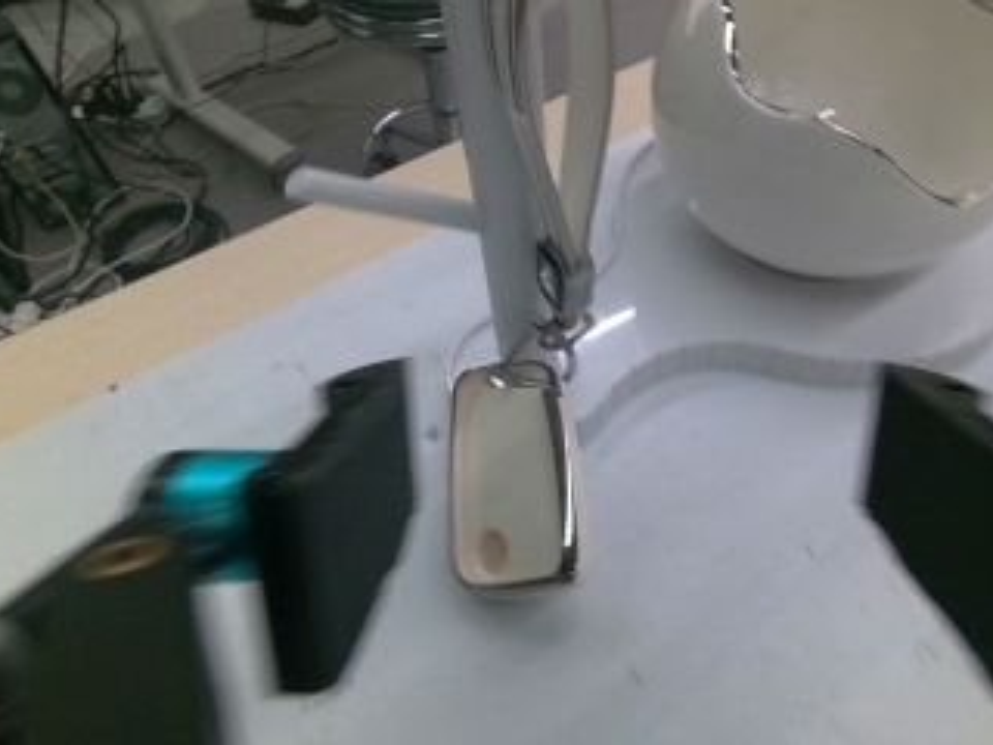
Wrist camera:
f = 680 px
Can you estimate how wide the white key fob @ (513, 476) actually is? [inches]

Roughly 1.4 inches.

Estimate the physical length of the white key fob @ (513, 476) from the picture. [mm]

Estimated 70 millimeters.

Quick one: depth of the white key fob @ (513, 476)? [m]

0.203 meters.

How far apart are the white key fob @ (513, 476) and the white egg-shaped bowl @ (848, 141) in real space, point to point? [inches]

5.3 inches

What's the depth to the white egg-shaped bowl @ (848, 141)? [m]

Maybe 0.186 meters.

